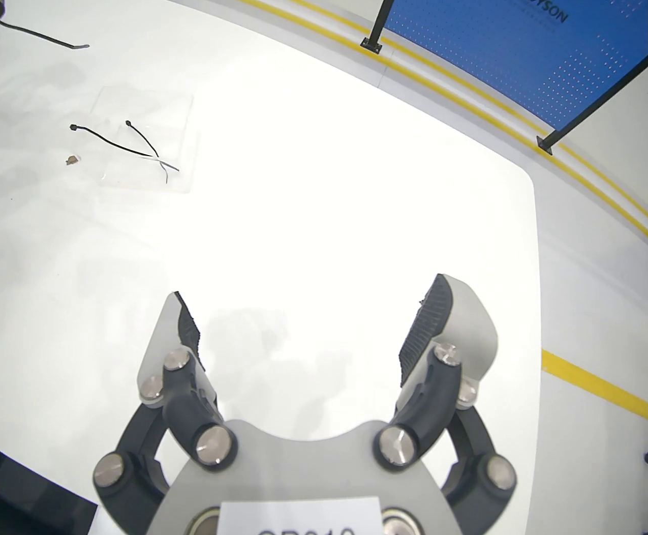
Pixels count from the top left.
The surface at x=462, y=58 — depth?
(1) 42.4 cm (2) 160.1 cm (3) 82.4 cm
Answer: 2
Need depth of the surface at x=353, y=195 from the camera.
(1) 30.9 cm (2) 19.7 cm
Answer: 1
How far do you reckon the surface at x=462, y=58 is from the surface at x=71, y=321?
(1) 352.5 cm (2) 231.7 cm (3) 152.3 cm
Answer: 2
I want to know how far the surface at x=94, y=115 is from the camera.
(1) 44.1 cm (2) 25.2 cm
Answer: 2
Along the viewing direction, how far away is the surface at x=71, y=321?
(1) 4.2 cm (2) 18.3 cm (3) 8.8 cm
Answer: 2
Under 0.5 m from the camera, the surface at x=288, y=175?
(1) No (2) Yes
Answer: 2
